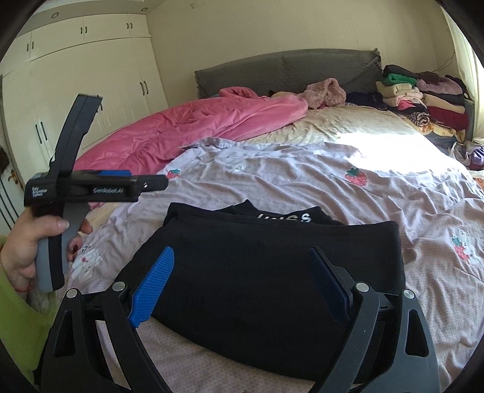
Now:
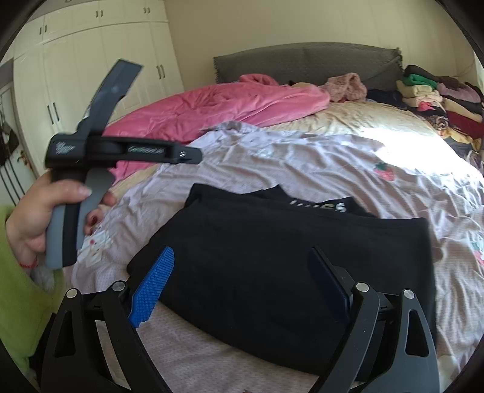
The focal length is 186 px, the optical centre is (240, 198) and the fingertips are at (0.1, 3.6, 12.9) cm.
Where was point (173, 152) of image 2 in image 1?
[132, 191]
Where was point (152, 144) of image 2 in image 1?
[112, 185]
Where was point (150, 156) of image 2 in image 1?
[113, 196]
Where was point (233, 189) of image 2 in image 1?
[207, 205]
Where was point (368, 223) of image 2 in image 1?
[333, 231]
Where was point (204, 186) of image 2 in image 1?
[180, 204]
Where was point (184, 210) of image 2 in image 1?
[163, 228]
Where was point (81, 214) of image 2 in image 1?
[63, 244]
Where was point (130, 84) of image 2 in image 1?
[92, 120]
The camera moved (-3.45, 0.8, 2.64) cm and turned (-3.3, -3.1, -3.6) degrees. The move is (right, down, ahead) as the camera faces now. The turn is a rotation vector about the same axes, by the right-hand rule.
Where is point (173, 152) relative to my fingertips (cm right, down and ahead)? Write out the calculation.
Match in image 1: (132, 191)
Lens distortion: too large to triangulate
Depth ≈ 13.9 cm
Right of the camera ≈ -5.3 cm
Down from the camera ≈ -3.7 cm
Offset = (right, down, depth) - fingertips = (-5.3, -3.7, 13.9) - (0.1, 3.6, 12.9) = (-5.4, -7.3, 1.0) cm
If I closed now, would that point be between the fingertips? no
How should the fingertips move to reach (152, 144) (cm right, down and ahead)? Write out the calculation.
Match in image 1: (112, 185)
Lens distortion: large, but it mostly cancels out here
Corrected for the turn = (112, 185) rotated by (3.3, 3.1, 3.6) degrees = (127, 167)
Parallax in x = 127 - 152 = -25 px
Pixels from centre = 127 - 240 = -113 px
Depth = (focal length · move right - pixels from centre · move ahead) / parallax = (186 · (-3.45) - (-113) · 2.64) / (-25) = (-641.7 - (-298.32)) / (-25) = -343.38 / (-25) = 13.7 cm
Right of the camera ≈ -7.2 cm
Down from the camera ≈ -4.5 cm
Offset = (right, down, depth) - fingertips = (-7.2, -4.5, 13.7) - (0.1, 3.6, 12.9) = (-7.3, -8.1, 0.8) cm
If I closed now, would that point be between the fingertips? no
